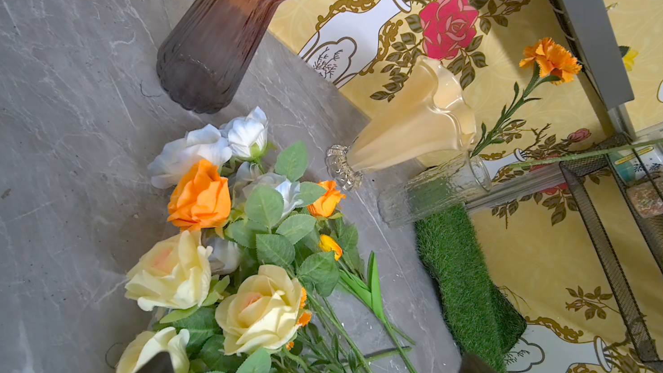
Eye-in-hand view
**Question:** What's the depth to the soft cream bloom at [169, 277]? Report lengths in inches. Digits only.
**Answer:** 9.6

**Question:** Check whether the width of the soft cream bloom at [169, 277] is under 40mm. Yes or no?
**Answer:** No

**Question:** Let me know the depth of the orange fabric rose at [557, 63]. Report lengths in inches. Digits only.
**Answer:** 17.0

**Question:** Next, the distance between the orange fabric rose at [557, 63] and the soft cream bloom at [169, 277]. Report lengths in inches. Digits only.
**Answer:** 22.0

